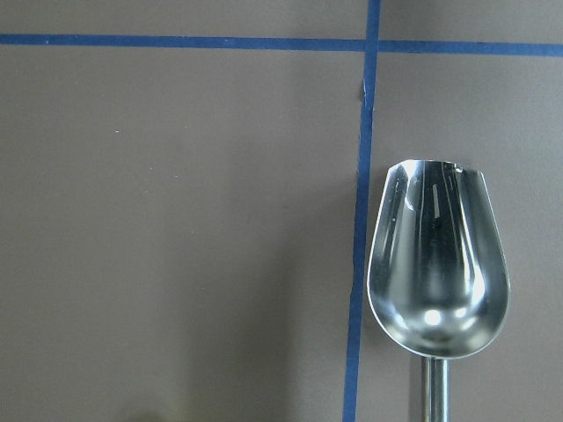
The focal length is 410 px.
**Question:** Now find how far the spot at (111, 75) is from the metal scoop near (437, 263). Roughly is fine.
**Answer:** 316 millimeters

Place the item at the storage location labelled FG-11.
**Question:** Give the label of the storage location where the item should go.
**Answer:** FG-11

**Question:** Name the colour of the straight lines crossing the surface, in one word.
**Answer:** Blue

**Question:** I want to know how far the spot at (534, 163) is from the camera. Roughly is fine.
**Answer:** 324 millimeters

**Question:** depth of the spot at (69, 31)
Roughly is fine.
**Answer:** 362 millimeters

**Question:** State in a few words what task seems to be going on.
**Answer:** Unclear; no action is visible

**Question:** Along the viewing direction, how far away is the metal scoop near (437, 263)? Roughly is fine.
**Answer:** 309 millimeters

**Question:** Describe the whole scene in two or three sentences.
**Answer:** A shiny metal scoop lies on a flat grey-brown surface, on the right side of the view, with its handle pointing toward the bottom edge. Blue lines cross the surface, one running across near the top and one running from top to bottom. The rest of the surface is mostly bare.

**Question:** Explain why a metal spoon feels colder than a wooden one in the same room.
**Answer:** Metal conducts heat away from your hand faster than wood does.

